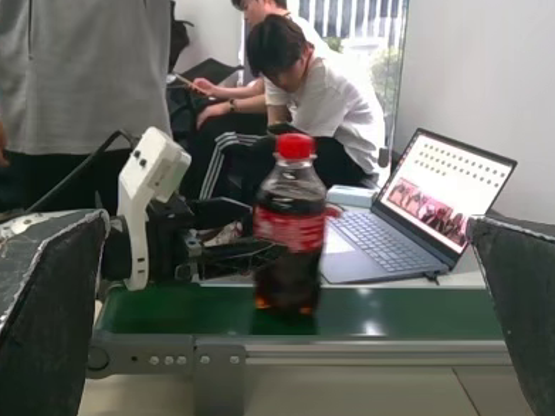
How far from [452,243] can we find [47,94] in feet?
2.615

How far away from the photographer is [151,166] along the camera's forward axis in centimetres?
39.8

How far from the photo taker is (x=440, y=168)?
1120mm

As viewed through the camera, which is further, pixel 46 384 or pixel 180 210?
pixel 180 210

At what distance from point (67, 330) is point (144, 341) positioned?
35.3 centimetres

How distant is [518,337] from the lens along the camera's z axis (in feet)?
0.302

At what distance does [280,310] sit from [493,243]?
38.0cm

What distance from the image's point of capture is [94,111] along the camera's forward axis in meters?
1.024

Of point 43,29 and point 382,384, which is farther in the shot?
point 43,29

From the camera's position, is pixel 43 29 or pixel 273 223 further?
pixel 43 29

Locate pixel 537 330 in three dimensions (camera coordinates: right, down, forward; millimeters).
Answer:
(39, 18, 87)

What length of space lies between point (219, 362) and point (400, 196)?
0.855 m

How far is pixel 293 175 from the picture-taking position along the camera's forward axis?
45.3 centimetres

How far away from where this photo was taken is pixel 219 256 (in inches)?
17.30

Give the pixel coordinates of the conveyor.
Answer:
[366, 311]

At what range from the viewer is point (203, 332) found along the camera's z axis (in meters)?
0.441

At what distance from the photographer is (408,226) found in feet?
3.919

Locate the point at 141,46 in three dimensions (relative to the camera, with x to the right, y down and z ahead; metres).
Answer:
(-0.260, -0.309, 1.036)
